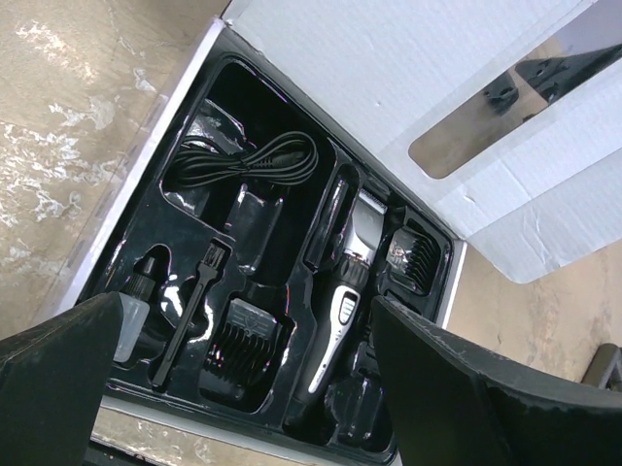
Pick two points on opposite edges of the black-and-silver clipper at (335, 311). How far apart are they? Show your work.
Actual size ≈ 16.0 cm
Endpoints: (303, 402), (375, 199)
Apparent size = √((375 - 303)² + (402 - 199)²) = 215 px
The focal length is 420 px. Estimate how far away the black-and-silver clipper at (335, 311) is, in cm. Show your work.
Distance = focal length × actual size / apparent size = 420 × 16.0 / 215 = 31.3 cm
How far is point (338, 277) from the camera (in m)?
0.292
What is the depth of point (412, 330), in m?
0.108
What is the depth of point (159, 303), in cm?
21.6
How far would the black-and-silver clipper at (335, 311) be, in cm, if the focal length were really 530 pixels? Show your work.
Distance = focal length × actual size / apparent size = 530 × 16.0 / 215 = 39.4 cm
